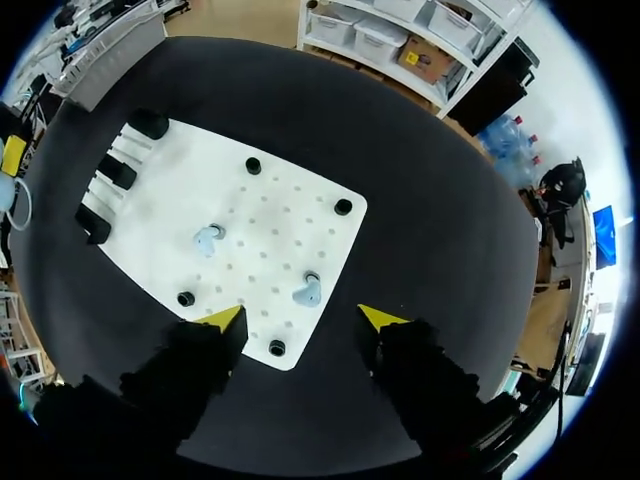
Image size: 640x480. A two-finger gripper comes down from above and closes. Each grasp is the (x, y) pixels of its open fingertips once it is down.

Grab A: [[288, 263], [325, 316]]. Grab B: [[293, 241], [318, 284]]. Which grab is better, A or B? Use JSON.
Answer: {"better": "A", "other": "finger_hits_object"}

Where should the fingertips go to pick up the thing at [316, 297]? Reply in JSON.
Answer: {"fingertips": [[294, 270], [318, 313]]}

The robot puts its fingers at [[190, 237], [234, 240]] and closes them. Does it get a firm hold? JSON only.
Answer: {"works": true}

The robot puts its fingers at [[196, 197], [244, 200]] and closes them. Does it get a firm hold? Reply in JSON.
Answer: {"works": false, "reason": "misses"}

